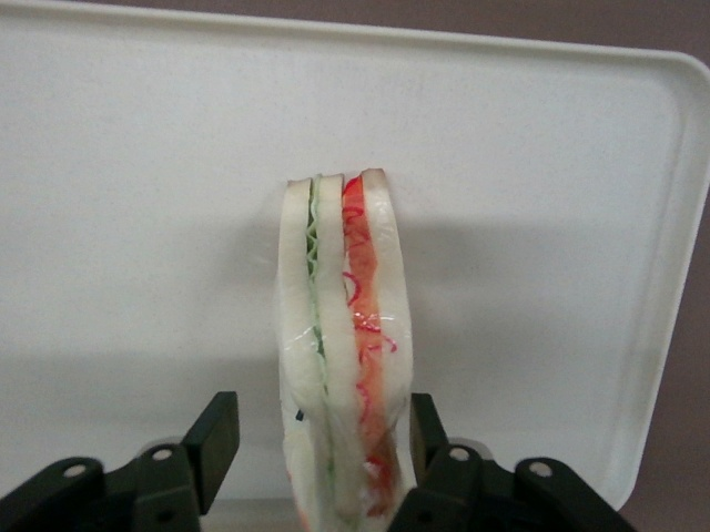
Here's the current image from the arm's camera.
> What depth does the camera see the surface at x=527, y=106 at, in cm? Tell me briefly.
That's 20.5 cm.
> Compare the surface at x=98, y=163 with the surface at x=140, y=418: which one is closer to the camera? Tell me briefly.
The surface at x=98, y=163 is closer to the camera.
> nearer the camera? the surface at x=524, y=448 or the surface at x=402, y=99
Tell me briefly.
The surface at x=402, y=99, by the look of it.
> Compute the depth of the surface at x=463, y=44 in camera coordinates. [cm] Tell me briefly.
Maybe 19.5 cm.
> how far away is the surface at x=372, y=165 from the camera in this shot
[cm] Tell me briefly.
20.5 cm or so.
